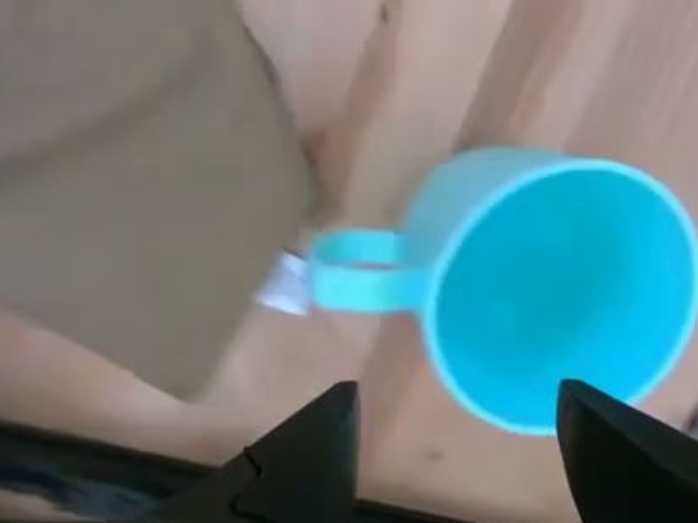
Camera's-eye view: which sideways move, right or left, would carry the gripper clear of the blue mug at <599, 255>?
Left.
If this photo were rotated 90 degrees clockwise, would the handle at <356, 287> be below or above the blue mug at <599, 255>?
Above.
